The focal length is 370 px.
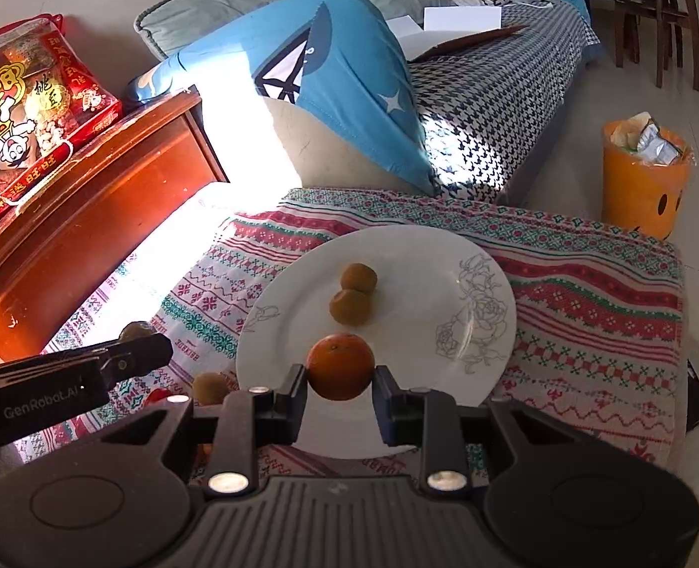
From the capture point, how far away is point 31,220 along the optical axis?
0.322m

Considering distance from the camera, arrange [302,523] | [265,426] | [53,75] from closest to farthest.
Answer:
[302,523] → [265,426] → [53,75]

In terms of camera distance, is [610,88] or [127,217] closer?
[127,217]

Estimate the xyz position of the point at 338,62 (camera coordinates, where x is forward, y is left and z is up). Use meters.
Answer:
(0.299, 0.009, 0.204)

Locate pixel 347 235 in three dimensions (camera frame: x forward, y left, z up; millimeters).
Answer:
(339, 2, 44)

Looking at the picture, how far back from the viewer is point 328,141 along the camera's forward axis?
38.1cm

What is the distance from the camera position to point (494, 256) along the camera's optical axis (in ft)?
0.927

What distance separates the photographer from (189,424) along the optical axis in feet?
0.267

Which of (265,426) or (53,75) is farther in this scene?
(53,75)

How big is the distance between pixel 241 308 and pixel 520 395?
24.5 centimetres

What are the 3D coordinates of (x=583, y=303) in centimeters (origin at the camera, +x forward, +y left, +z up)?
(22.2, -16.3, -1.3)

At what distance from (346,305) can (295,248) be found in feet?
0.411

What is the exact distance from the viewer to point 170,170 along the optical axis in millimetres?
474

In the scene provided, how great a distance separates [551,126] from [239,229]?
86.3 cm

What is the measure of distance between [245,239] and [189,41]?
0.511 m

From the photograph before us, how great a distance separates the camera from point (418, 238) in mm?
311

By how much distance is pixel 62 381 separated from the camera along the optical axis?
0.326 ft

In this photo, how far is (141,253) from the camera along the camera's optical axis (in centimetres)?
45.1

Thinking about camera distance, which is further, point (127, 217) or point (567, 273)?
point (127, 217)

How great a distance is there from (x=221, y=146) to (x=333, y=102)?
25.6cm

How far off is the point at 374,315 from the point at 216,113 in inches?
15.05

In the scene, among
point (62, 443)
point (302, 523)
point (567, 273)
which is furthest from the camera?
point (62, 443)

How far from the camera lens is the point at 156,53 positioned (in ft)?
1.861
